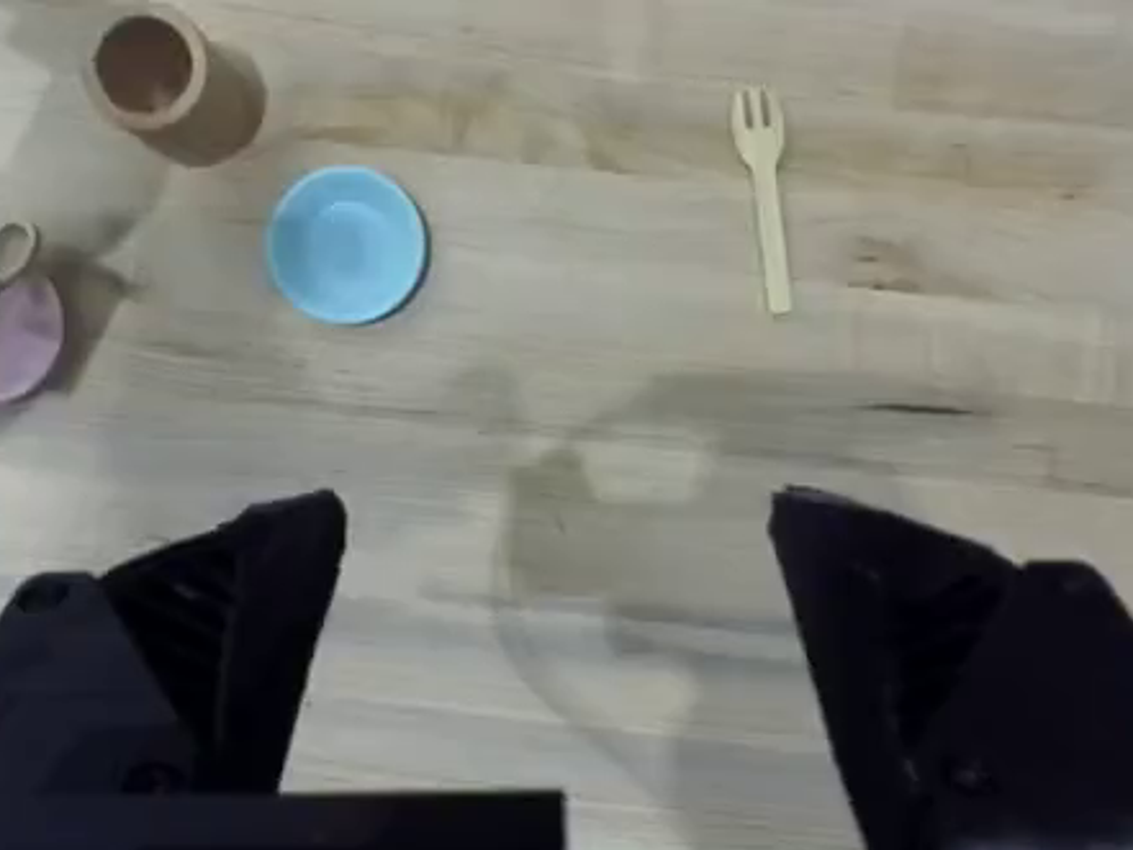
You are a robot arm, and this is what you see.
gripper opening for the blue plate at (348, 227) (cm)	8
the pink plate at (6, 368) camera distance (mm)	477
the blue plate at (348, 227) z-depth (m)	0.48
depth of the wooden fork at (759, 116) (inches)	19
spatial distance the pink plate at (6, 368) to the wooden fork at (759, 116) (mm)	403
